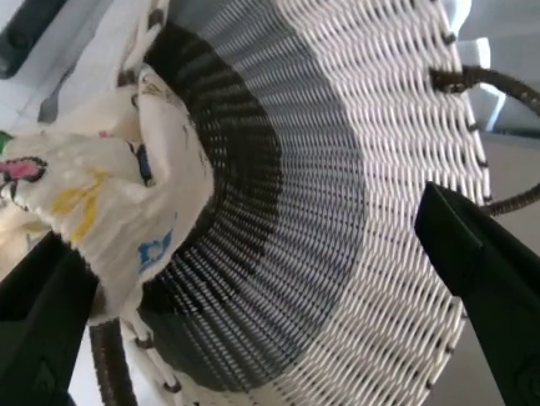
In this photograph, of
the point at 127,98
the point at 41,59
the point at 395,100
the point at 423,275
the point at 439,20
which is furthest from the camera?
the point at 41,59

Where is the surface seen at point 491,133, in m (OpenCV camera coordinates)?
(0.616, -0.195, 1.175)

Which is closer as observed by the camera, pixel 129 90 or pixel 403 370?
pixel 129 90

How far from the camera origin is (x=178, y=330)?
0.531 m

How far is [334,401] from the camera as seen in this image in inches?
17.88

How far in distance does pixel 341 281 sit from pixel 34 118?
1.545 feet

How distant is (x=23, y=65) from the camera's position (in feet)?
1.689

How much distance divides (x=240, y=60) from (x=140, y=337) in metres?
0.377

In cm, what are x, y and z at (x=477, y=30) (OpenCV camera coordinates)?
(57.1, -47.7, 116.4)

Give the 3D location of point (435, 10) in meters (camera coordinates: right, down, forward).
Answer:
(0.120, -0.139, 0.303)

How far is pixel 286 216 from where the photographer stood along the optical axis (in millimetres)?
596

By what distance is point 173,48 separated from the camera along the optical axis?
508 mm

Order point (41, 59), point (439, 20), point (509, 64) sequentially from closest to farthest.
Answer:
1. point (439, 20)
2. point (41, 59)
3. point (509, 64)

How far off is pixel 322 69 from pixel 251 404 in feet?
1.207

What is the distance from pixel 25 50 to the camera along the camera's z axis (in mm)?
497

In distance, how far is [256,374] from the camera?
1.632 ft

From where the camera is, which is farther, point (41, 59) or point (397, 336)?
point (41, 59)

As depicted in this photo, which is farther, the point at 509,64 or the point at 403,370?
the point at 509,64

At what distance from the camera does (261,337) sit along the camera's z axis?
54.0cm

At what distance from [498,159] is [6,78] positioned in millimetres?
1138

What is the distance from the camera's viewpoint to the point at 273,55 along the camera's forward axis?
440 millimetres

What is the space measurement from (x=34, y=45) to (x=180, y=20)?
21.0 centimetres

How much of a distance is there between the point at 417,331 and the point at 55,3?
0.590m
